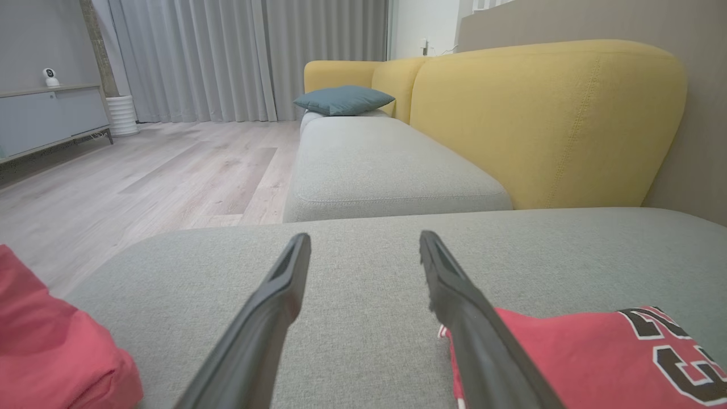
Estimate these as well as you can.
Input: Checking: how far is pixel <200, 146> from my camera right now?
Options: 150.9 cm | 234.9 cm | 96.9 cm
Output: 234.9 cm
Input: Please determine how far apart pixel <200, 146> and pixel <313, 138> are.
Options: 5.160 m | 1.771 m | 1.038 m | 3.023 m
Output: 1.771 m
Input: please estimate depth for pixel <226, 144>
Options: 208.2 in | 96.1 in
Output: 96.1 in
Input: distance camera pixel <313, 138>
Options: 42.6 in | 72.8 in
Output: 42.6 in
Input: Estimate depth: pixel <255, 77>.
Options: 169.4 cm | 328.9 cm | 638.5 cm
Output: 328.9 cm
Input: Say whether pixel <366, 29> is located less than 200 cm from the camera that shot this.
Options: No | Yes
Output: No
